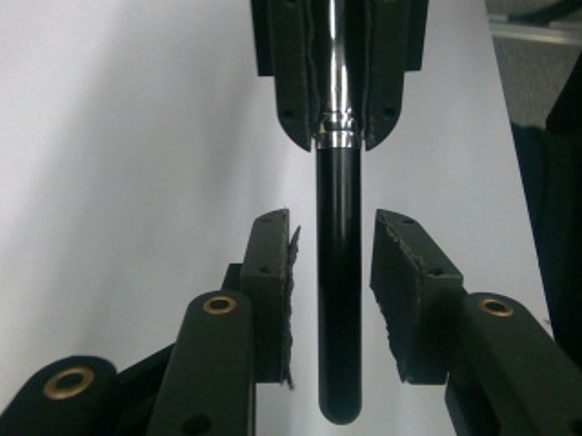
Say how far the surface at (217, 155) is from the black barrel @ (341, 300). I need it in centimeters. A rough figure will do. Straight line: 13 cm.
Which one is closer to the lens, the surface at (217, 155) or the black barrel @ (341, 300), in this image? The black barrel @ (341, 300) is closer.
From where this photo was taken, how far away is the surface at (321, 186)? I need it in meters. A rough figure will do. Roughly 0.09 m from the viewpoint.
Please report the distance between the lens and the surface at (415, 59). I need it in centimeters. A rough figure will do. The depth is 10 cm.
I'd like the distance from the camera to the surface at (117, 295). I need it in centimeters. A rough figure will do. Close to 17 cm.
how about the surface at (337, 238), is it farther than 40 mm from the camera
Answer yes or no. yes
